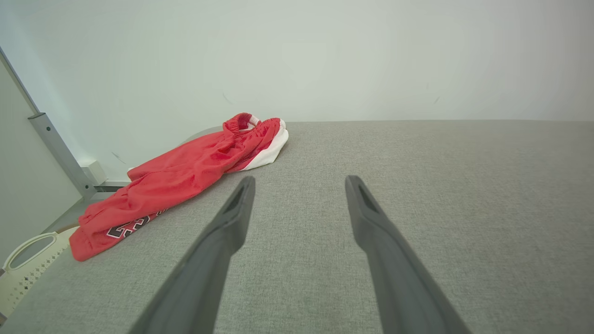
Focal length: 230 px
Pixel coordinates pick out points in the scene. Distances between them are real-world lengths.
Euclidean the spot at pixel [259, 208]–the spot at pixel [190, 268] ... 198mm
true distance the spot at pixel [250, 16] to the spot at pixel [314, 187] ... 487mm
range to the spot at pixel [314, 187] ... 281mm
